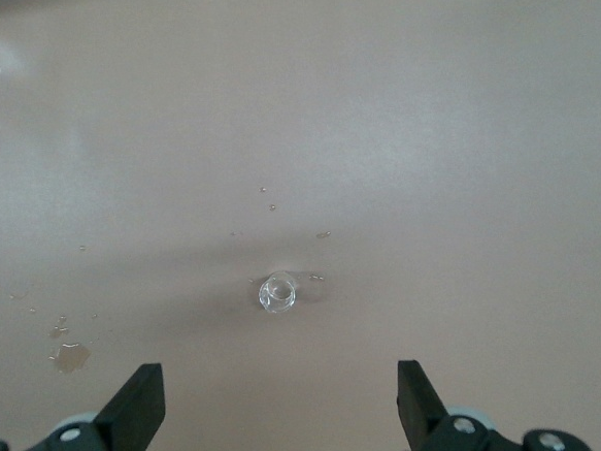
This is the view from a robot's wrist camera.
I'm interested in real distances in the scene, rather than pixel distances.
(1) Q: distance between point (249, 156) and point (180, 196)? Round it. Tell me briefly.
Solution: About 0.12 m apart.
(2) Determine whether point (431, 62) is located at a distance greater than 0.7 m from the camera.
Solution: no
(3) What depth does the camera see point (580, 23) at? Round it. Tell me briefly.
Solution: Point (580, 23) sits about 0.56 m away.
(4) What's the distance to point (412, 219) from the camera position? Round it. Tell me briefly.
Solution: The camera is 0.60 m from point (412, 219).
